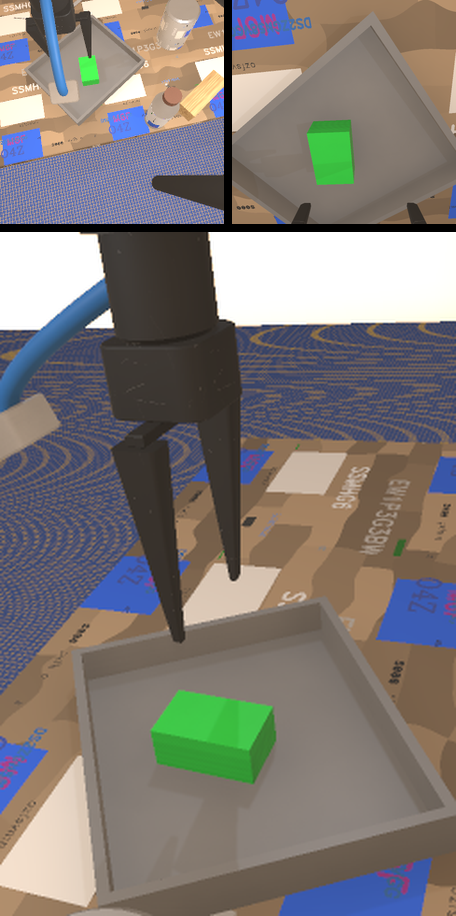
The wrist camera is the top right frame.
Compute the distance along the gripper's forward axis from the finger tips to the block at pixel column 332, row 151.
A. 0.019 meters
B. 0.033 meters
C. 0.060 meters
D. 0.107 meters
C
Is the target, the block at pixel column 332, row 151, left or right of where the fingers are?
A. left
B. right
A
